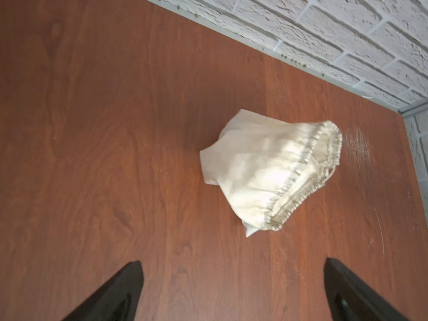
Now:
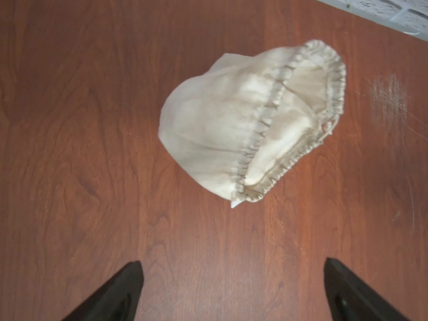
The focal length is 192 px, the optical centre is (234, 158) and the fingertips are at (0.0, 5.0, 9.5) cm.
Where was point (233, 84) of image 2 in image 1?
[275, 145]
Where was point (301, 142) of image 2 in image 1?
[308, 183]
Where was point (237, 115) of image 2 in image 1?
[279, 167]
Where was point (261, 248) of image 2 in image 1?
[268, 274]
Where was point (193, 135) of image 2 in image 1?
[245, 179]
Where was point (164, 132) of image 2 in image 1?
[219, 175]
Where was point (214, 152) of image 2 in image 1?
[256, 191]
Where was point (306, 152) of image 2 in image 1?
[312, 191]
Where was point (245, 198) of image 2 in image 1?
[271, 227]
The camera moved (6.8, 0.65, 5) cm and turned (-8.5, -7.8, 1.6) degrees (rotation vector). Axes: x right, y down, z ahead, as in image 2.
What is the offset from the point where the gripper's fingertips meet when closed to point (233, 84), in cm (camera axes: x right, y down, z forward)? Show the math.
Match in image 1: (275, 145)
Lens distortion: small
With the camera's turn undone = (275, 145) rotated by (8.5, 7.8, -1.6) degrees = (304, 113)
Parallax in x = 304 - 233 = 71 px
Pixels from centre = 304 - 234 = 70 px
Depth = (focal length · move right - pixels from centre · move ahead) / parallax = (192 · 6.8 - 70 · 5) / 71 = (1305.6 - 350) / 71 = 955.6 / 71 = 13.5 cm
Right of the camera ≈ 0.0 cm
Down from the camera ≈ -4.9 cm
Offset = (right, down, depth) - fingertips = (0.0, -4.9, 13.5) - (0.0, 5.0, 9.5) = (0.0, -9.9, 4.0) cm
Between the fingers? no
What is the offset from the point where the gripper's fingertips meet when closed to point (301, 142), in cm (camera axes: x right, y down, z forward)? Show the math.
Match in image 1: (308, 183)
Lens distortion: small
With the camera's turn undone = (308, 183) rotated by (8.5, 7.8, -1.6) degrees = (340, 152)
Parallax in x = 340 - 301 = 39 px
Pixels from centre = 340 - 234 = 106 px
Depth = (focal length · move right - pixels from centre · move ahead) / parallax = (192 · 6.8 - 106 · 5) / 39 = (1305.6 - 530) / 39 = 775.6 / 39 = 19.9 cm
Right of the camera ≈ 7.1 cm
Down from the camera ≈ -1.5 cm
Offset = (right, down, depth) - fingertips = (7.1, -1.5, 19.9) - (0.0, 5.0, 9.5) = (7.1, -6.5, 10.4) cm
Between the fingers? no
